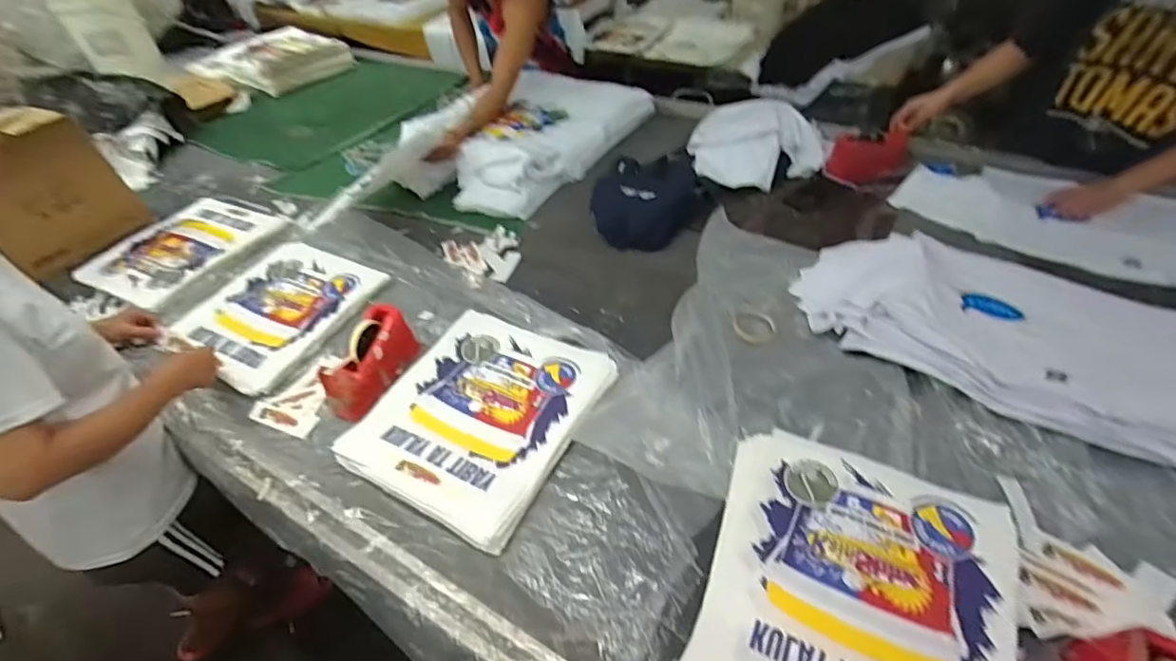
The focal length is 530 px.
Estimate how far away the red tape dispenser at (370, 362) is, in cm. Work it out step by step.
Opposite edges: (404, 318), (327, 403)
Real span ≈ 21.2 cm
Apparent span = √((404 − 327)² + (403 − 318)²) = 115 px
Depth = focal length × real span / apparent span = 530 × 21.2 / 115 = 97.7 cm
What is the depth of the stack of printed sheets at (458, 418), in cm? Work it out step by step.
Opposite edges: (603, 352), (474, 547)
Real span ≈ 40.4 cm
Apparent span = √((603 − 474)² + (547 − 352)²) = 234 px
Depth = focal length × real span / apparent span = 530 × 40.4 / 234 = 91.5 cm
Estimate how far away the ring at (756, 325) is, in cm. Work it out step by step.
Opposite edges: (732, 327), (776, 327)
Real span ≈ 8.6 cm
Apparent span = 776 − 732 = 44 px
Depth = focal length × real span / apparent span = 530 × 8.6 / 44 = 103.6 cm
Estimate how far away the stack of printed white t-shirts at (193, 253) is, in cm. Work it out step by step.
Opposite edges: (72, 276), (290, 221)
Real span ≈ 57.0 cm
Apparent span = √((290 − 72)² + (276 − 221)²) = 225 px
Depth = focal length × real span / apparent span = 530 × 57.0 / 225 = 134.3 cm
